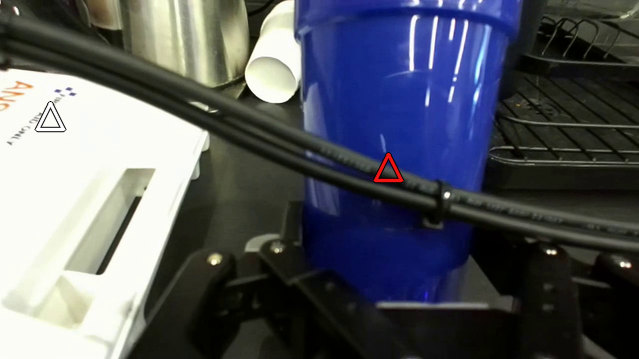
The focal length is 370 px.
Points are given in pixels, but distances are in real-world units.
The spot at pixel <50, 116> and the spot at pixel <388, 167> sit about 21 centimetres from each other.
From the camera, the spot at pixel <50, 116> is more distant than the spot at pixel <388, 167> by 11 centimetres.
